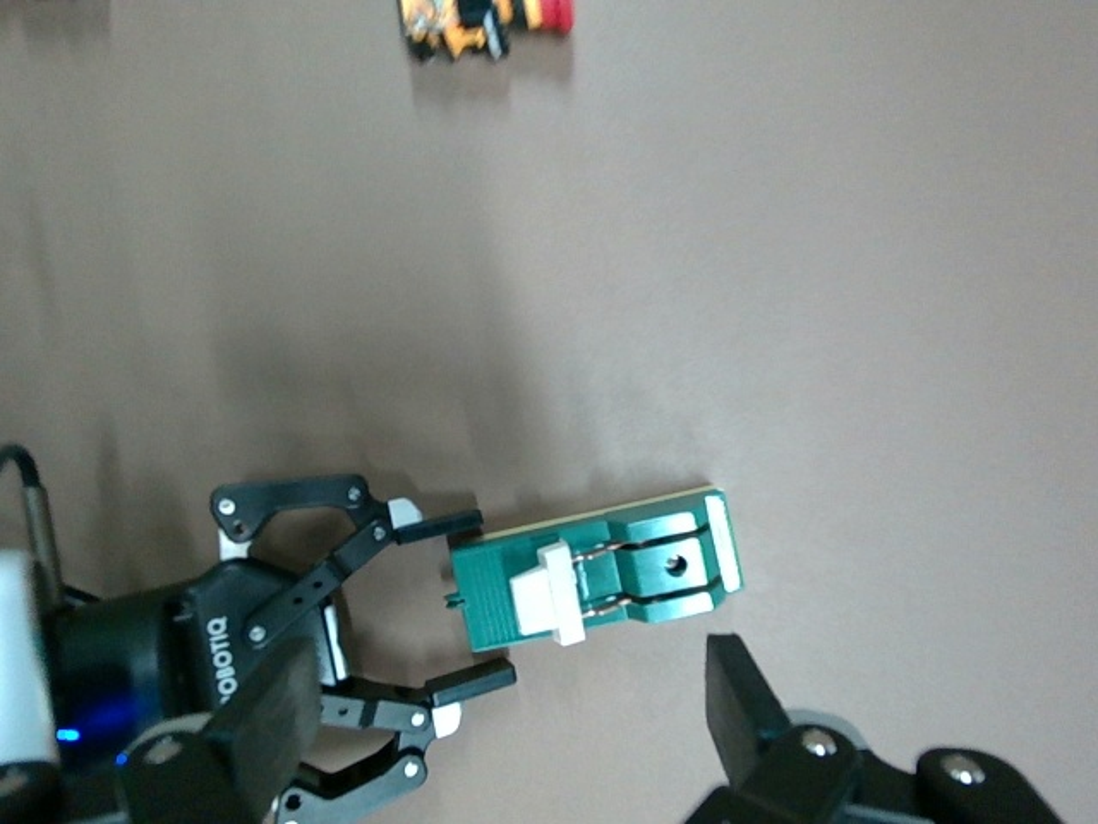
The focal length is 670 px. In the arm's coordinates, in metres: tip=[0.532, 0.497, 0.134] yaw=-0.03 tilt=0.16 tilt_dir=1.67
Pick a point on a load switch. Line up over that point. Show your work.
Load switch: pixel (592, 582)
Going straight down, the gripper lands at: (529, 575)
Gap right in the image ≈ 0.026 m
Gap up in the image ≈ -0.005 m
Image right, in the arm's axes = (cos(yaw), sin(yaw)) = (cos(-0.03), sin(-0.03)) = (1.000, -0.030)
Image up, in the arm's axes = (-sin(yaw), cos(yaw)) = (0.030, 1.000)
Move = gap right * image right + gap up * image up = 0.026 * (1.000, -0.030) + (-0.005) * (0.030, 1.000) = (0.026, -0.006) m
Target = tip + move = (0.532, 0.497) + (0.026, -0.006) = (0.558, 0.491) m
Length of the move = sqrt(0.026^2 + (-0.006)^2) = 0.027 m
Lined up to begin with (within 0.02 m)? 0.027 >= 0.02, so no
